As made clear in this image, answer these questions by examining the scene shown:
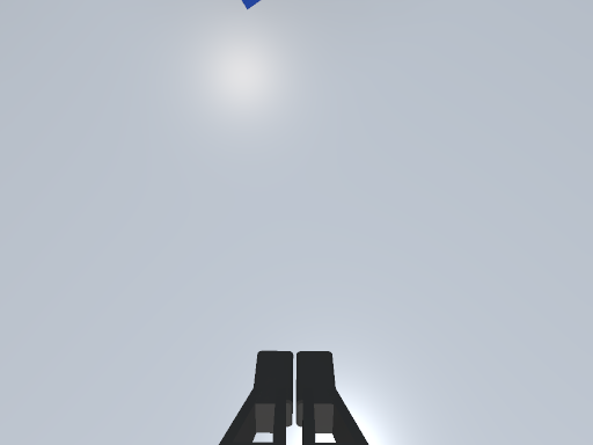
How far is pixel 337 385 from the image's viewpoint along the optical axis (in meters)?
0.199

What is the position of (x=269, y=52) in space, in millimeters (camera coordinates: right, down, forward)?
(-9, -58, 170)

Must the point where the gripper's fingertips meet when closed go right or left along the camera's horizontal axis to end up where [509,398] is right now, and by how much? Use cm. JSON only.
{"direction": "right", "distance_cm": 8.6}

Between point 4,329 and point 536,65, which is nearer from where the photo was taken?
point 536,65

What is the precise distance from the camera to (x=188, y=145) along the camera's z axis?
177 mm

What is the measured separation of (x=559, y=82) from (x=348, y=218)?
8.7 centimetres

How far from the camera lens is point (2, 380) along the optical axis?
0.200 meters

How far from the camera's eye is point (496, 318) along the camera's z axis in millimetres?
191

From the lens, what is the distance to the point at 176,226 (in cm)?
18.4

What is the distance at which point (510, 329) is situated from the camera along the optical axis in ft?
0.631

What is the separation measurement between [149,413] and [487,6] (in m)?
0.199

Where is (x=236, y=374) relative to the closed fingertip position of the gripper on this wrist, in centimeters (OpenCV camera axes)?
(-2.4, 2.4, 6.8)

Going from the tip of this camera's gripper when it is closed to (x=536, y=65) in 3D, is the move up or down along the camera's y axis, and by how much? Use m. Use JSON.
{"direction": "up", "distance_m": 0.091}

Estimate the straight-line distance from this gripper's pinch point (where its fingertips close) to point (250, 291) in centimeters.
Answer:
6.3

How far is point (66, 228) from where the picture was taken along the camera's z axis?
185 millimetres

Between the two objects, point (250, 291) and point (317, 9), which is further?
point (250, 291)

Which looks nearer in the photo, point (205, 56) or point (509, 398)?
point (205, 56)

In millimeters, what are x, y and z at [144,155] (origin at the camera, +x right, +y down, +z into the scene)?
(-55, -24, 178)

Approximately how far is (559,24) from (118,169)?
162mm

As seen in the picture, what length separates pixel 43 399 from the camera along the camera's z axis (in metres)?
0.202

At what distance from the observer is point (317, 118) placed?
0.175m

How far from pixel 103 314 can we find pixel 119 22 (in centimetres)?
10.8

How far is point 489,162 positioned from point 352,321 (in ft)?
0.256

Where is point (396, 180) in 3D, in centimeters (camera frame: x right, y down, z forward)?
(3.6, -1.5, 18.0)

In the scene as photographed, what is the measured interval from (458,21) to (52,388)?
0.682ft
